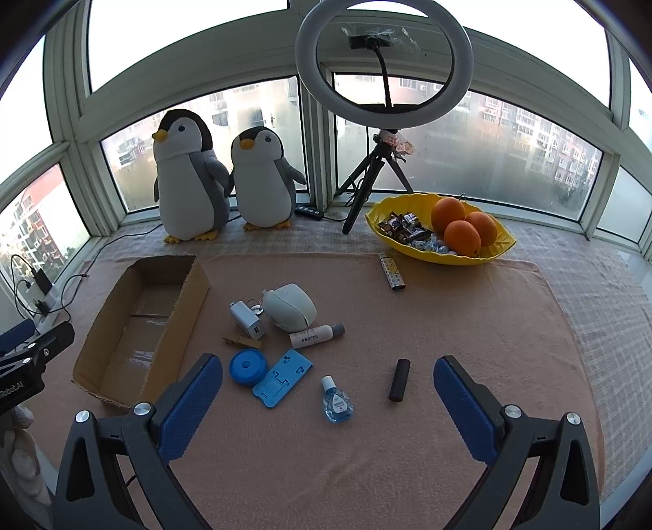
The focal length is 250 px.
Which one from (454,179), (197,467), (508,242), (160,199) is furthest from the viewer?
(454,179)

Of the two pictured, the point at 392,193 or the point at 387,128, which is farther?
the point at 392,193

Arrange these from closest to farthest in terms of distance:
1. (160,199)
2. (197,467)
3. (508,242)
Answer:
(197,467), (508,242), (160,199)

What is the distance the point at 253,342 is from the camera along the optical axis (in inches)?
12.40

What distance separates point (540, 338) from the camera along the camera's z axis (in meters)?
0.293

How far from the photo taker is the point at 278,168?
1.440 feet

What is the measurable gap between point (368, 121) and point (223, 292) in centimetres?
37.0

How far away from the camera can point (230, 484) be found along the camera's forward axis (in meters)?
0.195

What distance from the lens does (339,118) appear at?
1.463ft

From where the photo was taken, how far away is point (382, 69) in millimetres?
273

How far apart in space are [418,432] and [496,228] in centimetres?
39.2

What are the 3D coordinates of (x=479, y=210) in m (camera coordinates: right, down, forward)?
(0.333, -0.161, 0.462)

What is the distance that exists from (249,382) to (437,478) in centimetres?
24.6

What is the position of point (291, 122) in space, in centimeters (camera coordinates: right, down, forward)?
(-7.6, -34.7, 45.9)

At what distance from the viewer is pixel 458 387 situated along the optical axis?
0.270 feet

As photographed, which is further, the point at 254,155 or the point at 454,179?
the point at 454,179

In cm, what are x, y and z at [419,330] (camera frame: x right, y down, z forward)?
(12.8, 6.5, 32.9)

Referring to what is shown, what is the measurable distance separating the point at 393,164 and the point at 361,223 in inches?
5.58

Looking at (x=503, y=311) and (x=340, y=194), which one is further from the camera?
(x=340, y=194)

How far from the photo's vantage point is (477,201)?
0.551 metres

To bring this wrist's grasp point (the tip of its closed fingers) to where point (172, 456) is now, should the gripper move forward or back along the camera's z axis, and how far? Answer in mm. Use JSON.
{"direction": "back", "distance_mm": 72}

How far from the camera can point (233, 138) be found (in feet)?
1.571

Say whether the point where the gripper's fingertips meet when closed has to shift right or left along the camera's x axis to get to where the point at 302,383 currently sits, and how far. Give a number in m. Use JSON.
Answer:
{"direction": "left", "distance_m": 0.031}

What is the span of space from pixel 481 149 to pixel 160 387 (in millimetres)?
762

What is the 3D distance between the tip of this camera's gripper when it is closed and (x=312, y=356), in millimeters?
191

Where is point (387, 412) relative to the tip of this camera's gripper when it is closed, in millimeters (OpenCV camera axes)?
(67, 110, 126)
